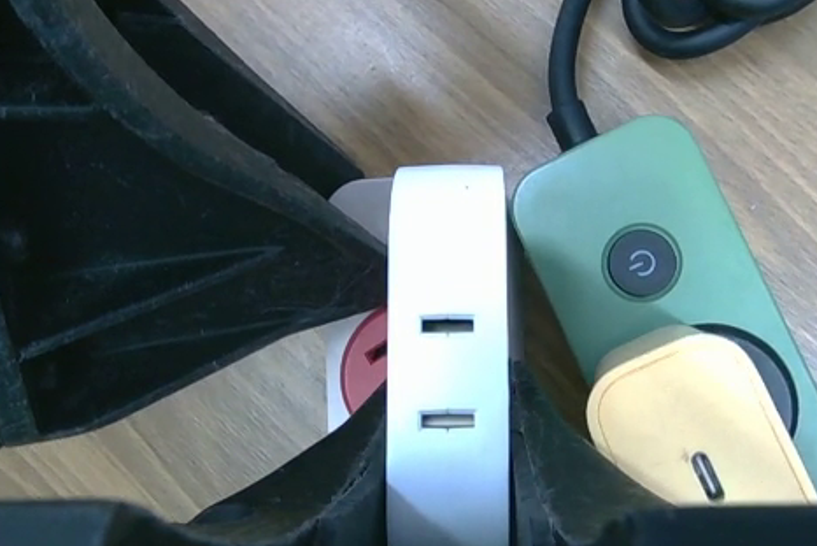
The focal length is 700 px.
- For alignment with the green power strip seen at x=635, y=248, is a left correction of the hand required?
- no
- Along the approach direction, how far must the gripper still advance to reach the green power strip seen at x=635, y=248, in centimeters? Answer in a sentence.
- The along-axis distance from the fingertips to the green power strip seen at x=635, y=248 works out to 2.5cm.
